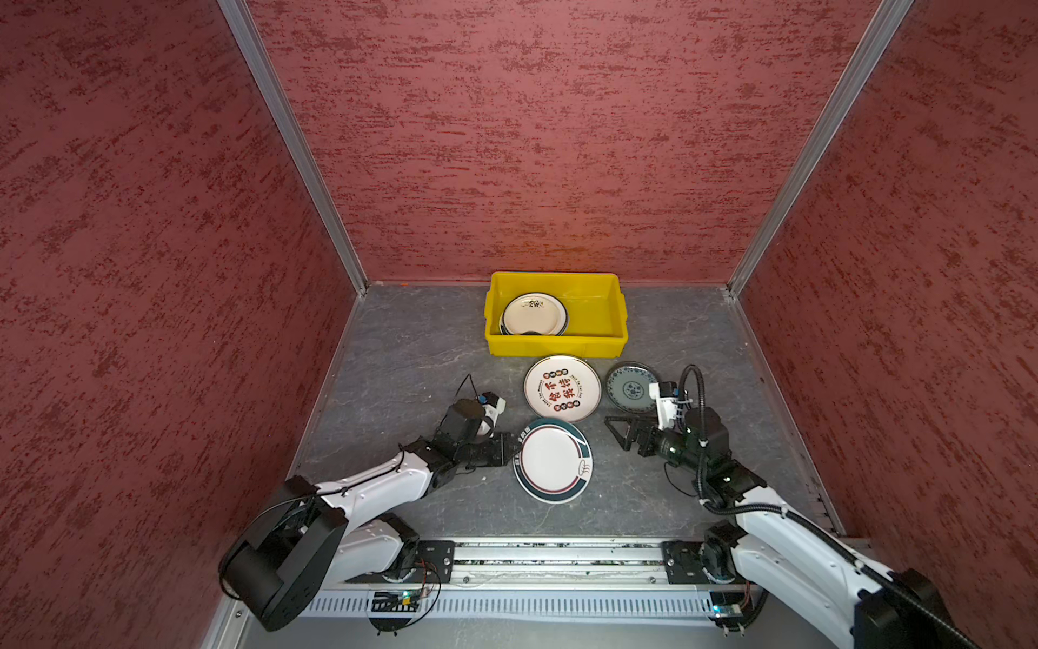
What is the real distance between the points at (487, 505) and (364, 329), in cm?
61.7
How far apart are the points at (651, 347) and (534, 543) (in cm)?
59.0
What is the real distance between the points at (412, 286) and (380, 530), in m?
0.780
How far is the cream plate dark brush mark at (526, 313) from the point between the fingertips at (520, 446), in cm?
39.2
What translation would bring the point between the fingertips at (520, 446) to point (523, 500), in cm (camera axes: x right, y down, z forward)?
0.7, 10.5, -2.7
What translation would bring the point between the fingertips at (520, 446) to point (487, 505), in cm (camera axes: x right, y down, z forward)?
-6.9, 11.4, -3.1
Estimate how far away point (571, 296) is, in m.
1.207
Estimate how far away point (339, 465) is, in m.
0.872
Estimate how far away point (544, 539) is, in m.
0.789
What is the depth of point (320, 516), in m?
0.432
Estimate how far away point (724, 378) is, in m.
1.042
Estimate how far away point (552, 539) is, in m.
0.786
